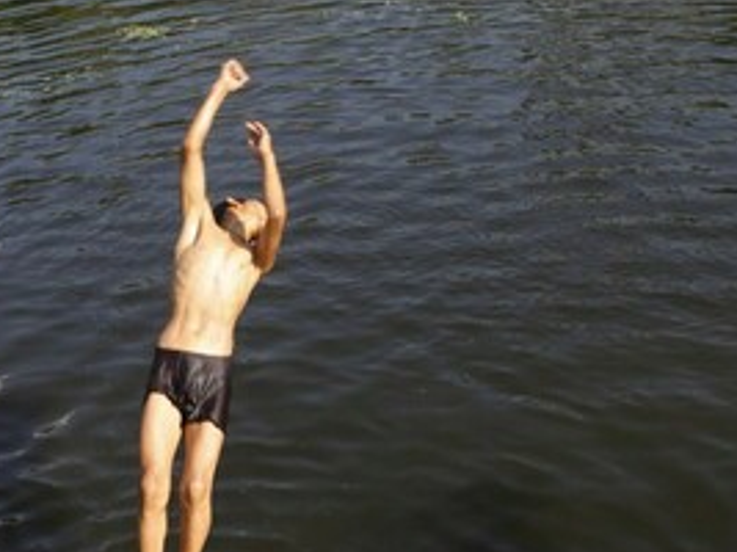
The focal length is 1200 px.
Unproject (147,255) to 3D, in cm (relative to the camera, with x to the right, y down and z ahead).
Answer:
(-254, -23, 1396)

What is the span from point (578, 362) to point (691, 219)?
3261mm

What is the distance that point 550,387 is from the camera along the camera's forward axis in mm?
10725

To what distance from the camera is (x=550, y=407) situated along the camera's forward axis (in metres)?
10.4

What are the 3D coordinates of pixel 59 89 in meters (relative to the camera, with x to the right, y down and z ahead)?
(-4.93, -2.95, 19.63)

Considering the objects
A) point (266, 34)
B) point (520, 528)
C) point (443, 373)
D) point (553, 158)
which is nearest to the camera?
point (520, 528)

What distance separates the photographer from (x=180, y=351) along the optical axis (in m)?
7.97

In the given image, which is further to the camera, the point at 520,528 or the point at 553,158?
the point at 553,158

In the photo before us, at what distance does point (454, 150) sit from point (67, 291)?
5435 mm

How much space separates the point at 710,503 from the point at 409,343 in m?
3.61

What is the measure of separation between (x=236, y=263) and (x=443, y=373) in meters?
3.44

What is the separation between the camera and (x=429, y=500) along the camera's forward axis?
9356 millimetres

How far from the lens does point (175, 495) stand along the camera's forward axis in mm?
9876

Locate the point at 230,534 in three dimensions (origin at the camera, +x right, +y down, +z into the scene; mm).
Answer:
(-1061, 1986, 9145)

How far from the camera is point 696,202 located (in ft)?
45.3

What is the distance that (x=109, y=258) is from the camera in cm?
1396

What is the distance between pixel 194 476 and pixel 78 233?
745 cm

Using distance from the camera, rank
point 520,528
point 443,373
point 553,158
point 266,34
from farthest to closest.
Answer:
point 266,34
point 553,158
point 443,373
point 520,528

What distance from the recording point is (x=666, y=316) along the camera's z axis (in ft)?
38.2

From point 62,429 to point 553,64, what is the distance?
34.5 feet

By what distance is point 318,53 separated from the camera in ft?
66.7

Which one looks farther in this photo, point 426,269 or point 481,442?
point 426,269

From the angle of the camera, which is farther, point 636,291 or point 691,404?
point 636,291
